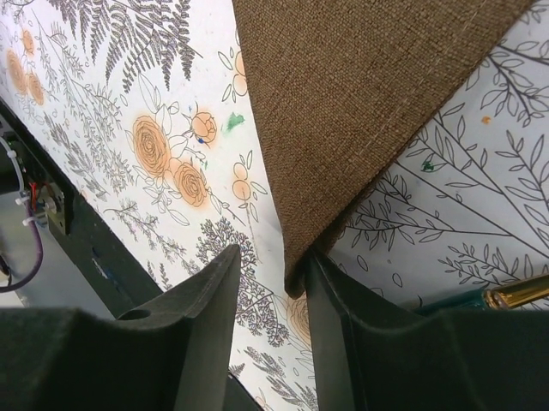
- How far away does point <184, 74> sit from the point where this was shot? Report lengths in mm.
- 174 mm
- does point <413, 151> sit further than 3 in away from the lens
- yes
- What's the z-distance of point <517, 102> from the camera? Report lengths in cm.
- 9.3 cm
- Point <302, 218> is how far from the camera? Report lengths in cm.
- 14.4 cm
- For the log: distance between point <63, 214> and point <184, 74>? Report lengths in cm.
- 26.0 cm
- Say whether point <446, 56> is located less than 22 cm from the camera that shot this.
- yes
